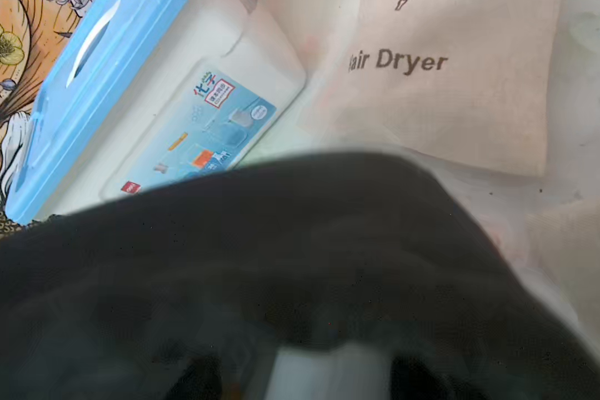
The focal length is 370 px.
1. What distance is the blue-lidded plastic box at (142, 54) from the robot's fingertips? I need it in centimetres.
28.6 cm
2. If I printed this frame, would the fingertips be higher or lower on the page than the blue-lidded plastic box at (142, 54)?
lower
